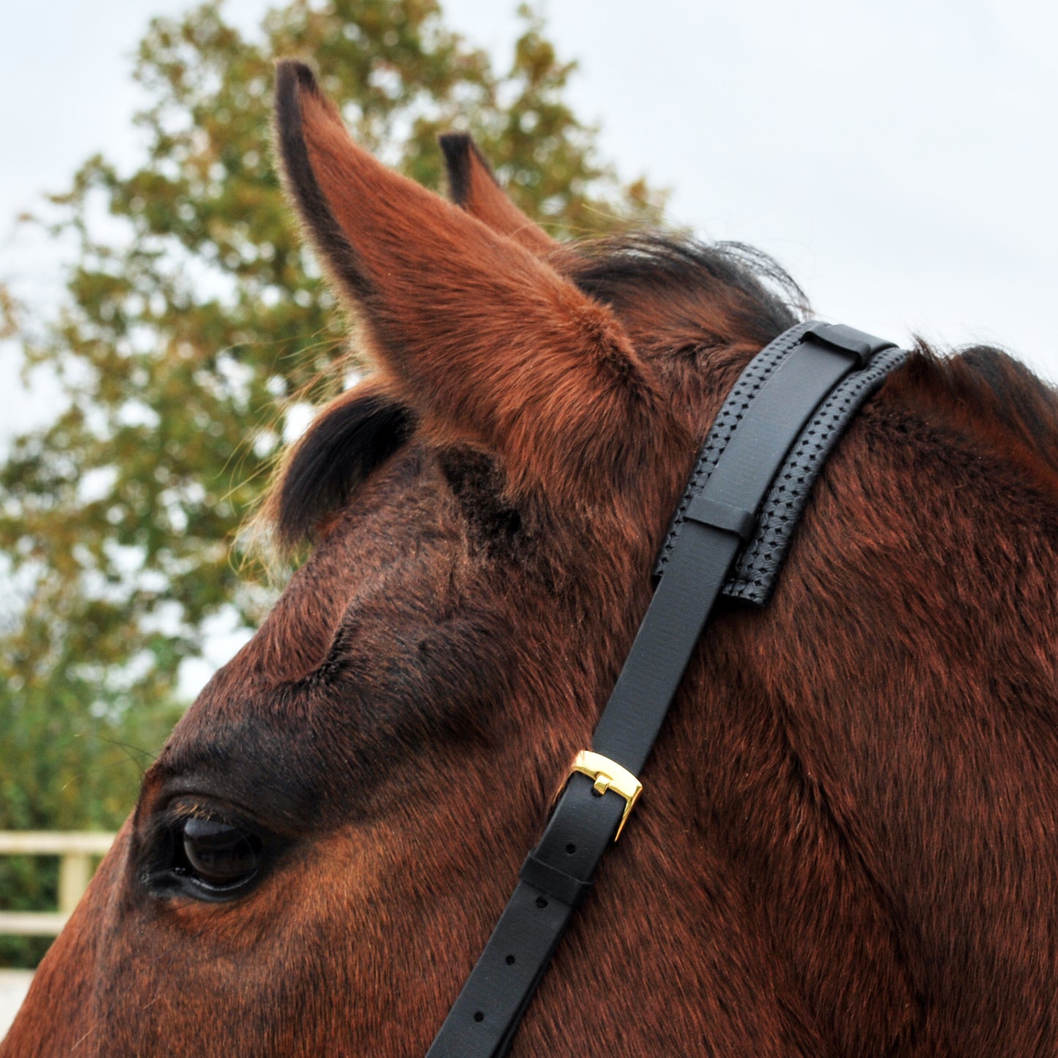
**Question:** 2 cm of clearance, enough for the padded crownpiece?
**Answer:** No.

**Question:** Let me check the distance from the padded crownpiece at (791, 468) to the gold buckle at (608, 780). (Unit: centimeters)
**Answer:** I'd say 14.2 cm.

